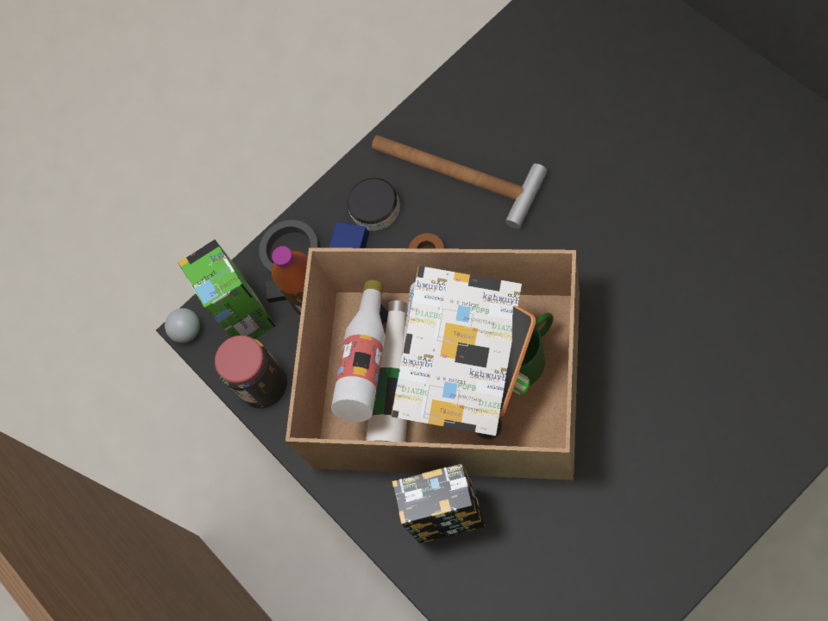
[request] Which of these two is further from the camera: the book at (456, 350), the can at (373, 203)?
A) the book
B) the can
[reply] B
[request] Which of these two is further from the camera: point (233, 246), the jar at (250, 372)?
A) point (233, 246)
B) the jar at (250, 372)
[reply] A
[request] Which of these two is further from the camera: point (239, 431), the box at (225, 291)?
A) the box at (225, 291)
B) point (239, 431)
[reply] B
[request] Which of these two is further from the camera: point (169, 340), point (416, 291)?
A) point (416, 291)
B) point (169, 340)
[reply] B
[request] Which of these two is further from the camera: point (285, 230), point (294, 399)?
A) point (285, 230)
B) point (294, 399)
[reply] A
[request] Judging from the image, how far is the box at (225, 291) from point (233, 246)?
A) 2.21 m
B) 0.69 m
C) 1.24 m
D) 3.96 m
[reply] C
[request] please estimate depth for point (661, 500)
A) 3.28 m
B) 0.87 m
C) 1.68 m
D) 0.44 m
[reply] C
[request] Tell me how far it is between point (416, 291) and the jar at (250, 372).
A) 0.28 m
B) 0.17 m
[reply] A
